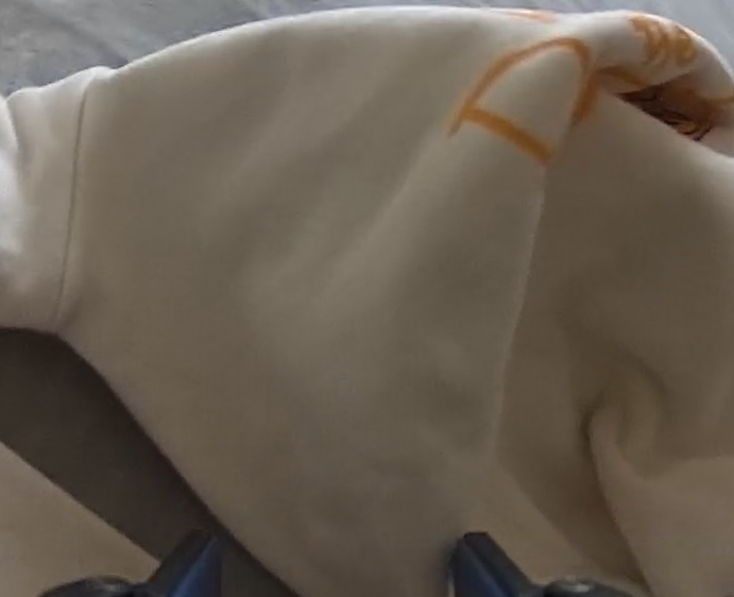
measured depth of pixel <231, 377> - 17.3 cm
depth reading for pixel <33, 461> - 16.9 cm
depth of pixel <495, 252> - 16.0 cm
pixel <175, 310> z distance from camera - 17.6 cm
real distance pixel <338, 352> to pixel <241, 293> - 2.6 cm
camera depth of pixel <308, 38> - 17.7 cm
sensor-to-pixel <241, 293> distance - 17.3 cm
